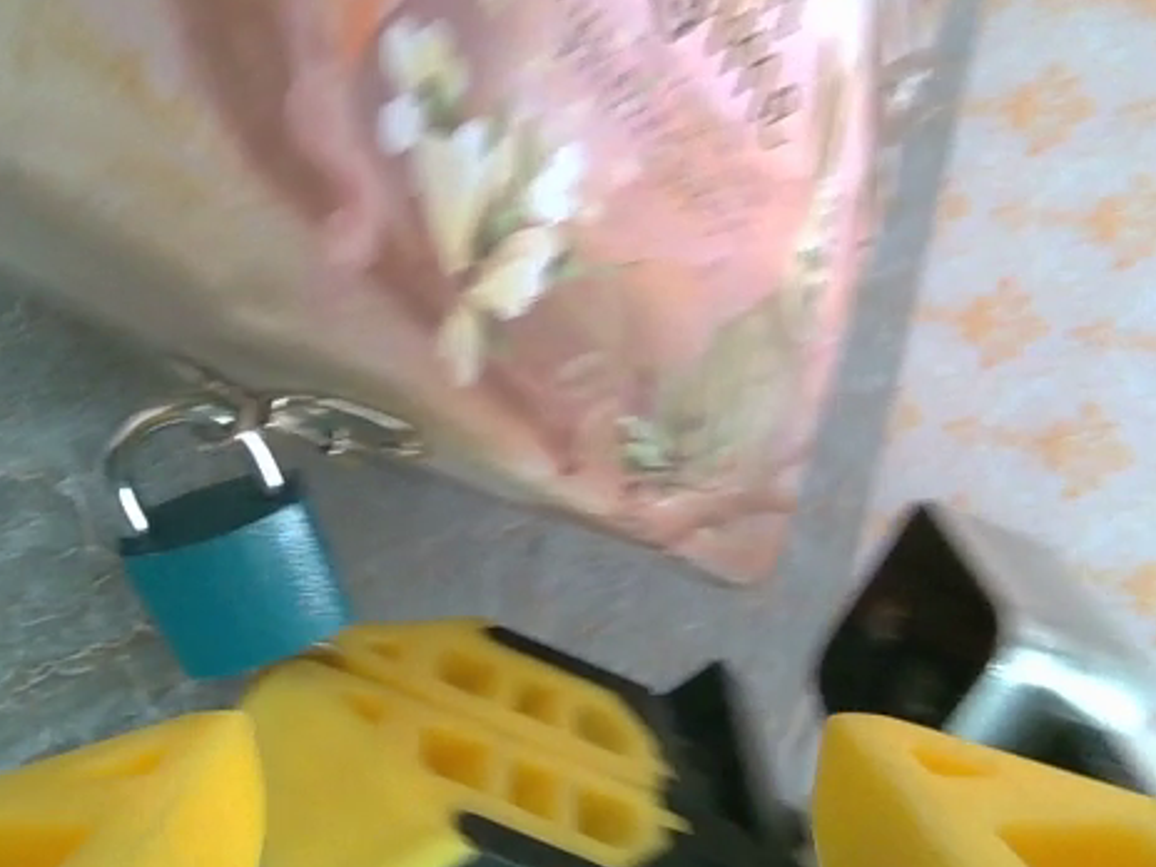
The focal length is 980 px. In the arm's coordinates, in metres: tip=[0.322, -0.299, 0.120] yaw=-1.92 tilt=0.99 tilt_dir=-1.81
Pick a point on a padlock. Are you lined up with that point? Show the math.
Padlock: at (230, 571)
Spot straight below the gripper: (178, 597)
Offset right in the image ≈ 0.005 m
Offset up in the image ≈ 0.003 m
Image right, in the arm's axes = (cos(yaw), sin(yaw)) = (cos(-1.92), sin(-1.92)) = (-0.342, -0.940)
Image up, in the arm's axes = (-sin(yaw), cos(yaw)) = (0.940, -0.342)
Move = offset right × image right + offset up × image up = 0.005 × (-0.342, -0.940) + 0.003 × (0.940, -0.342) = (0.001, -0.006) m
Goal = tip + move = (0.322, -0.299) + (0.001, -0.006) = (0.323, -0.305) m
Distance to move = √(0.001² + (-0.006)²) = 0.006 m
Lined up (within 0.02 m)? 0.006 < 0.02, so yes
